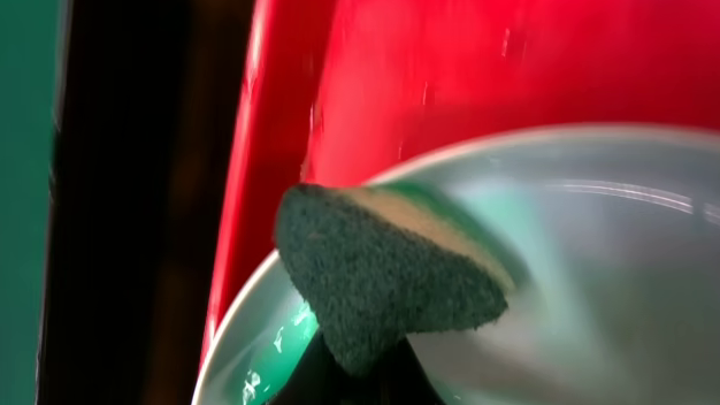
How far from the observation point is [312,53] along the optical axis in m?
0.094

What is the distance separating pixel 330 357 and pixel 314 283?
0.58 inches

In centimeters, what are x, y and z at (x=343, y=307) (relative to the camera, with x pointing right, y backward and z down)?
(-0.3, -7.3, 2.1)

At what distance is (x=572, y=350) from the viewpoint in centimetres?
9.4

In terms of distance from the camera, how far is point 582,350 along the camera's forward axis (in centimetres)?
9.4

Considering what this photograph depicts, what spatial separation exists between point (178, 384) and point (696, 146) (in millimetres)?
157

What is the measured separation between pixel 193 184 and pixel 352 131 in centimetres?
5.0

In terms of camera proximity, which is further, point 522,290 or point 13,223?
point 13,223

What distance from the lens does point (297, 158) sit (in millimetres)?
100

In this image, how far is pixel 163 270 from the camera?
116 millimetres

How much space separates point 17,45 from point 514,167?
0.483 feet

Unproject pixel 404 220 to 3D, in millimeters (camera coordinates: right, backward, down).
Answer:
(9, -79, 4)

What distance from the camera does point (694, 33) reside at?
3.20 inches

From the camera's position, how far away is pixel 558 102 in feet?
0.286

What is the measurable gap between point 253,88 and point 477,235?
0.212 ft

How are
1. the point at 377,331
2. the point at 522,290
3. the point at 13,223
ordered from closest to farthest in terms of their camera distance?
the point at 377,331, the point at 522,290, the point at 13,223

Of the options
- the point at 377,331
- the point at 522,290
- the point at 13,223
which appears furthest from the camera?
the point at 13,223

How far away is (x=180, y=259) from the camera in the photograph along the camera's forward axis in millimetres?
115

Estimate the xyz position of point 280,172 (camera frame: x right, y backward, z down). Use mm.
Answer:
(-21, -97, -8)

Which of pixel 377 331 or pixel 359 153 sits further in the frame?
pixel 359 153

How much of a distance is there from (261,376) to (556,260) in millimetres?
84

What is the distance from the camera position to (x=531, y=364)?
0.317 ft
